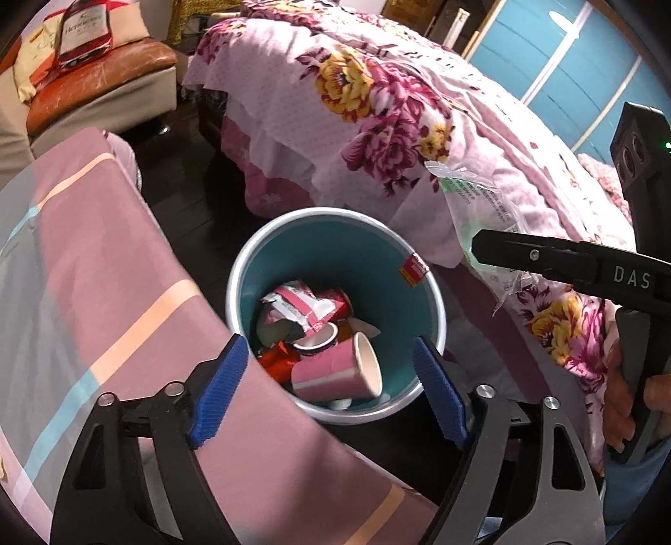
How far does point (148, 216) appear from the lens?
0.18 m

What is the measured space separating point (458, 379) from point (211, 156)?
1.14m

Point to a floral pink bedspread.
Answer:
(378, 105)

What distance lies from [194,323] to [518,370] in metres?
0.47

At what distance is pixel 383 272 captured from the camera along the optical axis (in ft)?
1.14

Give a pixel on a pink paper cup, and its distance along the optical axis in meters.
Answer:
(336, 373), 0.252 meters

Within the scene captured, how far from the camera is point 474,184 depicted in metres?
0.12

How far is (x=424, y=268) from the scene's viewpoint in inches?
11.75

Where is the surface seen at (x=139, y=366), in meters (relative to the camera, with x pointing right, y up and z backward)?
(-0.121, -0.060, -0.124)

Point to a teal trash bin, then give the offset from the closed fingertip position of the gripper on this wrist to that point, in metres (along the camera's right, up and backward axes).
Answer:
(336, 268), offset (0.011, 0.040, -0.244)

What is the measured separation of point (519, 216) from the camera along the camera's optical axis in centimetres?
11.7

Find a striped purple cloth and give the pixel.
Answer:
[105, 273]

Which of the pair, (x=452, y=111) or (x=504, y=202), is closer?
(x=504, y=202)

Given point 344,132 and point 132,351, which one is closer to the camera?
point 132,351

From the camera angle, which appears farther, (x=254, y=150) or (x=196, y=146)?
(x=196, y=146)

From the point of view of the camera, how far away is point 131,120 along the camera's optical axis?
646 mm

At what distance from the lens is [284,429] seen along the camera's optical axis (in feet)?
0.45

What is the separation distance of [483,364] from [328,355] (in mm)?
312

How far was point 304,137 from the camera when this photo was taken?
0.38 meters

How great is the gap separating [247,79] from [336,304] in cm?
44.7

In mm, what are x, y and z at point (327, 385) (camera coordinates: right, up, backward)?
(-1, -118, -253)
